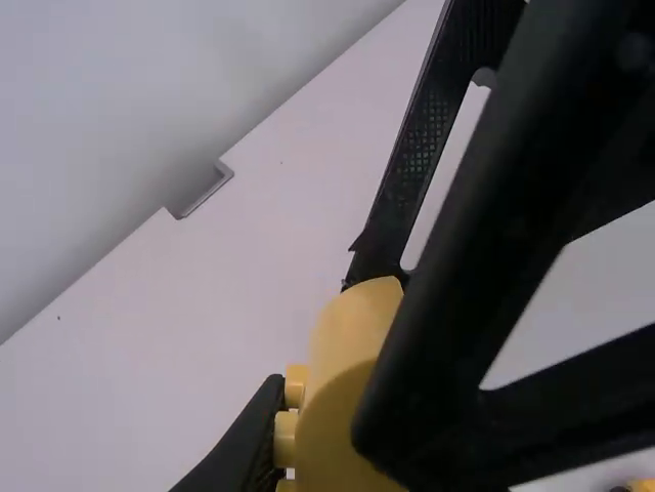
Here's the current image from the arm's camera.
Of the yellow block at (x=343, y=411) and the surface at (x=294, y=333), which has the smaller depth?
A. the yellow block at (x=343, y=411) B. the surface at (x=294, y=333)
A
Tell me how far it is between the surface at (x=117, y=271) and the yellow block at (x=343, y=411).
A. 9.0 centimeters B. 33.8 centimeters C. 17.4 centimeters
B
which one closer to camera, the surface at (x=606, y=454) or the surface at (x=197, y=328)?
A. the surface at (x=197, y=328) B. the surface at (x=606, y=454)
B
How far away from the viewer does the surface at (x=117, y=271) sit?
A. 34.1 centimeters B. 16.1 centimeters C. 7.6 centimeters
A
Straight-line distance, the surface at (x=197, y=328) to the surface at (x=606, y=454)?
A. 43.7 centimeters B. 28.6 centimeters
B
